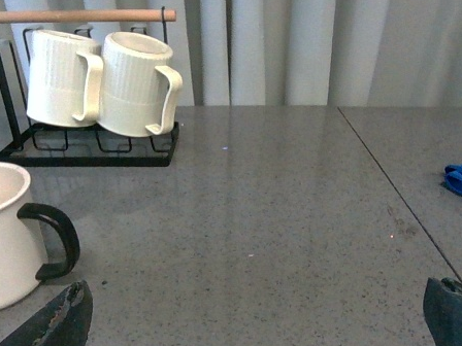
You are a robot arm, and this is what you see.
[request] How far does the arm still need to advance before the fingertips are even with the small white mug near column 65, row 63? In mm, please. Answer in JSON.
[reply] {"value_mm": 393}
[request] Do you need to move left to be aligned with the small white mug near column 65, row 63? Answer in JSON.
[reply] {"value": true}
